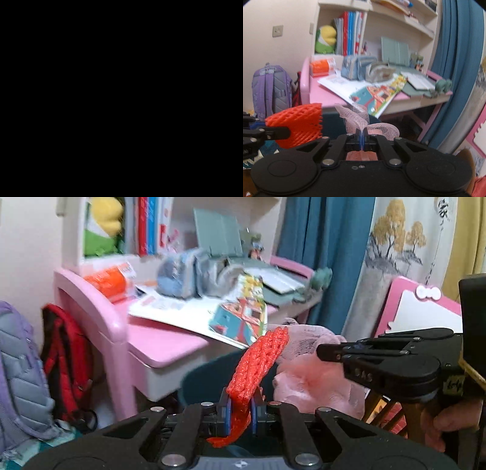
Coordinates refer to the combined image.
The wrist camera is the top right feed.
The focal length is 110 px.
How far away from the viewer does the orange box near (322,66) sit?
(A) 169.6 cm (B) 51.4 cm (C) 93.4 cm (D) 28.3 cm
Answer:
B
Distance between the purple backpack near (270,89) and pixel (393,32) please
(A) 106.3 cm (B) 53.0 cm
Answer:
A
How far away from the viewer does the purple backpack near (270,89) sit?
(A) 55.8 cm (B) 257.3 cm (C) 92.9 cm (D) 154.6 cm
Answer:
A
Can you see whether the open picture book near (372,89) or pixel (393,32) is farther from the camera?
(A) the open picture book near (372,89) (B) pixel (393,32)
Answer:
B
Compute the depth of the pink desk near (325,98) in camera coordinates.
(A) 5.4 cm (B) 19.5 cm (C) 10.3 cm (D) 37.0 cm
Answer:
D
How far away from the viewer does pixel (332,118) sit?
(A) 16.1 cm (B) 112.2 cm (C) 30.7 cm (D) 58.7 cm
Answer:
C
